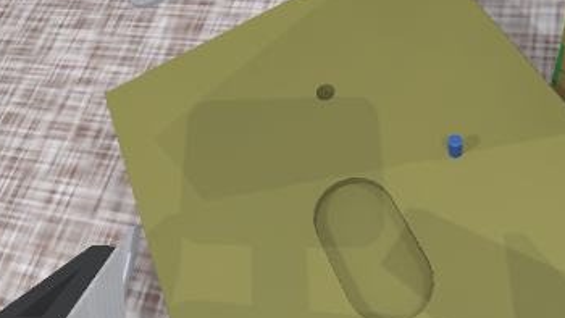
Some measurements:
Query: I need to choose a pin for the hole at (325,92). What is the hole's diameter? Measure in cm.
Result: 0.7
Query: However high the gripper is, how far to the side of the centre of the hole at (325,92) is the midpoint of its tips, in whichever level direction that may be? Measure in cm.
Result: 8.3
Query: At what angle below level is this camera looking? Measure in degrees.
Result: 58
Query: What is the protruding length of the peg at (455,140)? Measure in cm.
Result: 0.7
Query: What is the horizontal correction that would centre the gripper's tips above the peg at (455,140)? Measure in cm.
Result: 5.9
